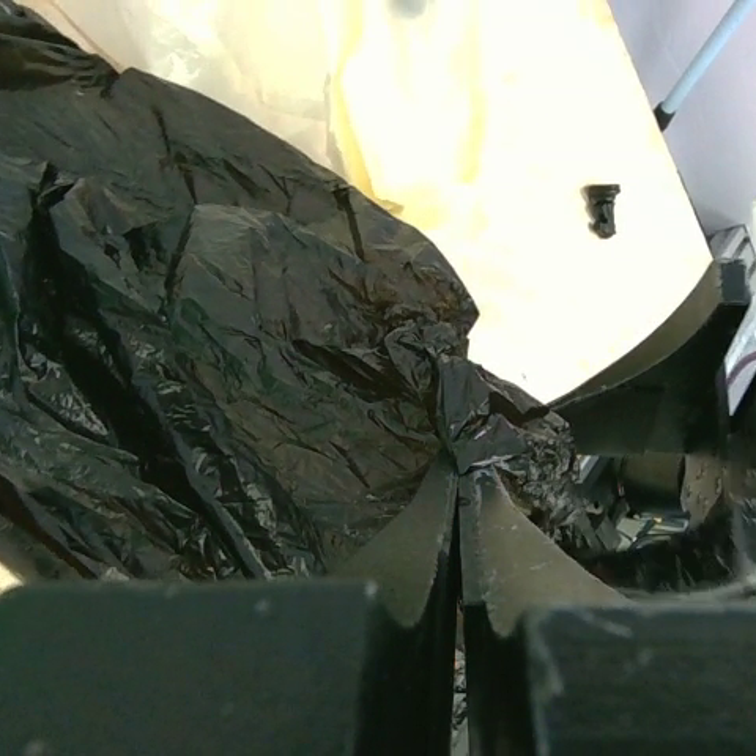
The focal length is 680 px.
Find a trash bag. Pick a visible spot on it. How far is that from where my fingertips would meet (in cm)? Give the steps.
Where the fingertips would meet: pixel (461, 466), depth ~ 14.9 cm
Trash bag: pixel (147, 329), depth ~ 23.4 cm
Ahead = object depth - fingertip depth = 23.4 - 14.9 = 8.5 cm
Right of the fingertips ~ -10.8 cm
Down from the fingertips ~ -3.6 cm
Straight-line distance = sqrt(ahead**2 + right**2 + down**2) = sqrt(8.5**2 + (-10.8)**2 + (-3.6)**2) = 14.2 cm
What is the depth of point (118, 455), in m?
0.237
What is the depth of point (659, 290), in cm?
59.9
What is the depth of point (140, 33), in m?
0.278
